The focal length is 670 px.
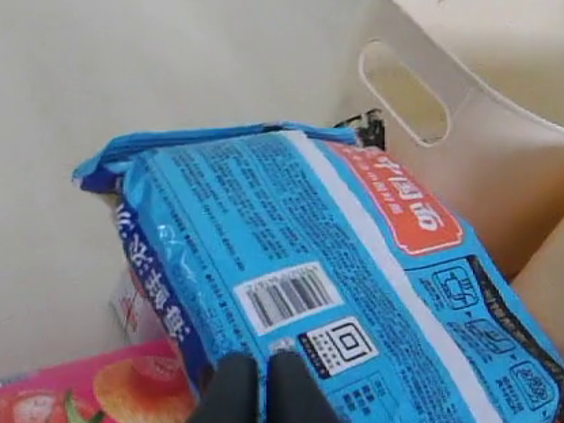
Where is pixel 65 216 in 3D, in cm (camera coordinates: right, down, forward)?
(-11.9, 0.3, 36.9)

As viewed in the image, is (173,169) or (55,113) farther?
(55,113)

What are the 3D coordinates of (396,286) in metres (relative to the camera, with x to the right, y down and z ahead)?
(0.038, 0.025, 0.226)

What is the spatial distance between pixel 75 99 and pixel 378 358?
321 mm

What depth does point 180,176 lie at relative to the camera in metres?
0.22

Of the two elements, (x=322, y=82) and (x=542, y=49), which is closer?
(x=542, y=49)

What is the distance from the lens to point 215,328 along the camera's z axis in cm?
19.2

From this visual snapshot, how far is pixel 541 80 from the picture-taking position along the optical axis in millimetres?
548

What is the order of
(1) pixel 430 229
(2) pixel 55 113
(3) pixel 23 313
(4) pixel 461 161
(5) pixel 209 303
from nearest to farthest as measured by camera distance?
1. (5) pixel 209 303
2. (1) pixel 430 229
3. (3) pixel 23 313
4. (4) pixel 461 161
5. (2) pixel 55 113

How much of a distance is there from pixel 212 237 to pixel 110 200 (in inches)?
1.94

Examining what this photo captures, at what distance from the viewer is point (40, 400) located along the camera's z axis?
223mm

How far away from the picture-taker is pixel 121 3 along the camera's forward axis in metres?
0.56

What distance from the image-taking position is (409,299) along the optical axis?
224 millimetres

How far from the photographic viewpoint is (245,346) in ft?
0.62

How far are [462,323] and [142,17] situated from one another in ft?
1.38

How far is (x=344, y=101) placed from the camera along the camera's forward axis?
43.2 centimetres

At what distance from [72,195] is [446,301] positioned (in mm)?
233

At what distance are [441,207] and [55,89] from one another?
0.29 m

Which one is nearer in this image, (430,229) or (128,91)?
(430,229)

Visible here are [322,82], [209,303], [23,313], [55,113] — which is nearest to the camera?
[209,303]

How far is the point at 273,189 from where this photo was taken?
23.3cm

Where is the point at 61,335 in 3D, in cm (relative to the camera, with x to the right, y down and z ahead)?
(-10.4, 5.8, 31.4)
